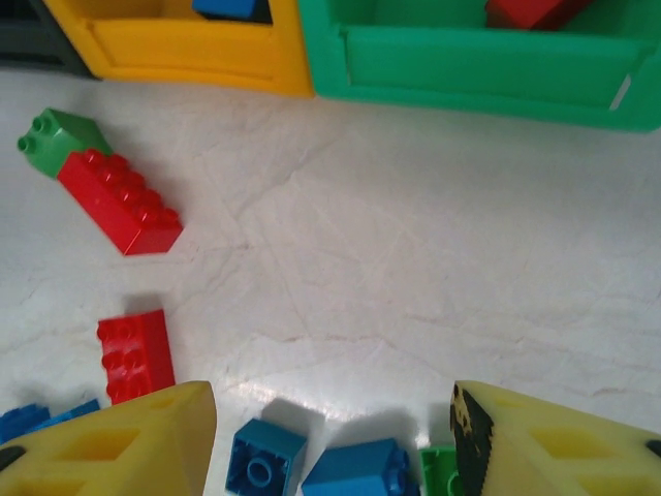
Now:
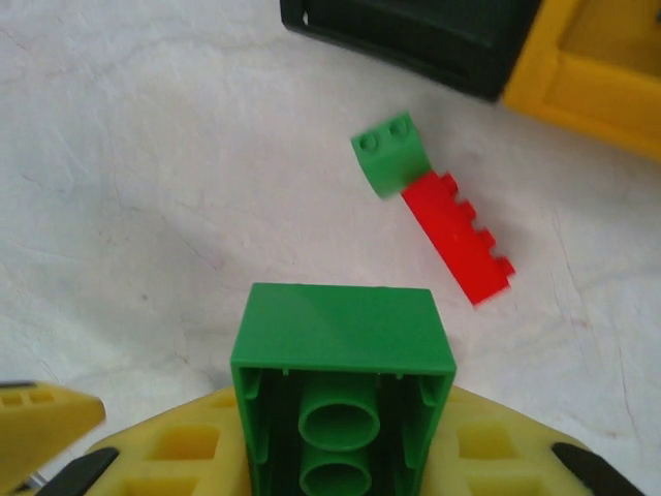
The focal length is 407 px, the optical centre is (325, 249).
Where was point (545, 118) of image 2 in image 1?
[125, 78]
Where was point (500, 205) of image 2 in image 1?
[164, 164]
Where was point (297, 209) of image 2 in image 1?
[34, 219]
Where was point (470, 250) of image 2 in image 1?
[109, 208]
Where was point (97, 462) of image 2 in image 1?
on the gripper
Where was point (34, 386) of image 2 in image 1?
out of view
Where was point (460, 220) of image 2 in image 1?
[97, 185]
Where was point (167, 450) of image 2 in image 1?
on the gripper
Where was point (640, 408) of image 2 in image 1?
[304, 307]
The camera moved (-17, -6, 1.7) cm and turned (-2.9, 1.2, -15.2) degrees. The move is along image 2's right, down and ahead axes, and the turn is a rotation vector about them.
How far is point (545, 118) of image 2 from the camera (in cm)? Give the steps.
In image 1: (125, 78)
Lens distortion: small
With the camera's turn undone = (125, 78) rotated by (2.9, -1.2, 15.2) degrees = (166, 2)
Disparity in x = 166 - 545 = -379 px
Pixels from centre = 166 - 325 = -159 px
Depth = (focal length × move right - pixels from centre × move ahead) / disparity = (407 × (-17) - (-159) × 1.7) / (-379) = (-6919 - (-270.3)) / (-379) = -6648.7 / (-379) = 17.5 cm
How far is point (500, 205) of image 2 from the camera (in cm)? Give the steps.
In image 1: (164, 164)
Lens distortion: small
With the camera's turn undone = (164, 164) rotated by (2.9, -1.2, 15.2) degrees = (183, 100)
Disparity in x = 183 - 500 = -317 px
Pixels from centre = 183 - 325 = -142 px
Depth = (focal length × move right - pixels from centre × move ahead) / disparity = (407 × (-17) - (-142) × 1.7) / (-317) = (-6919 - (-241.4)) / (-317) = -6677.6 / (-317) = 21.1 cm
